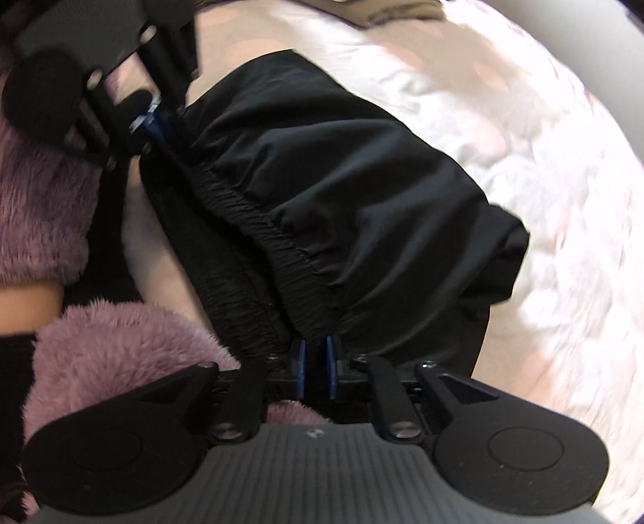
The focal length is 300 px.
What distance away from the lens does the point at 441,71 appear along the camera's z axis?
31.4cm

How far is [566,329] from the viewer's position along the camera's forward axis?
20.9 centimetres

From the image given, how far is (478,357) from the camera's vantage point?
18.9 centimetres

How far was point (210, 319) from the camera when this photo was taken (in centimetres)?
15.9

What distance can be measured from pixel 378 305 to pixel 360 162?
3.61 inches

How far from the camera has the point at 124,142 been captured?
13.8 centimetres

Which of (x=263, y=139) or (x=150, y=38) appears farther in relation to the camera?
(x=263, y=139)

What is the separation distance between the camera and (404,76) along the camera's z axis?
29.2cm

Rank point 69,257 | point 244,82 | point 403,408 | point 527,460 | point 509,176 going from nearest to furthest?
point 527,460, point 403,408, point 69,257, point 244,82, point 509,176

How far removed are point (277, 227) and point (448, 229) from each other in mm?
101

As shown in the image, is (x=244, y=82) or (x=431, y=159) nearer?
(x=431, y=159)

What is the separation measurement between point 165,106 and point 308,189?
0.11m

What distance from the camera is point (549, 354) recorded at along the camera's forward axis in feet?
0.65

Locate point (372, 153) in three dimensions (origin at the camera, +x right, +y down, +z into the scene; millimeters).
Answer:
(35, -78, 186)

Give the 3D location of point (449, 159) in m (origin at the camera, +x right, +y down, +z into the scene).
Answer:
(0.093, -0.080, 0.190)

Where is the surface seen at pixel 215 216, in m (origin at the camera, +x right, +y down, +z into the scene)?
(-0.064, -0.035, 0.178)

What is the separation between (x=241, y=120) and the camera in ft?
0.67

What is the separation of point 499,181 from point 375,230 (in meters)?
0.18

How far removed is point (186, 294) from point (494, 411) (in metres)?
0.18

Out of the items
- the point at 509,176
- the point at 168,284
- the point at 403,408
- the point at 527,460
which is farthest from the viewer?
the point at 509,176

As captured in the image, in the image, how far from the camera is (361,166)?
18.2 cm

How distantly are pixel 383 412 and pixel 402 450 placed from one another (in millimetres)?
14
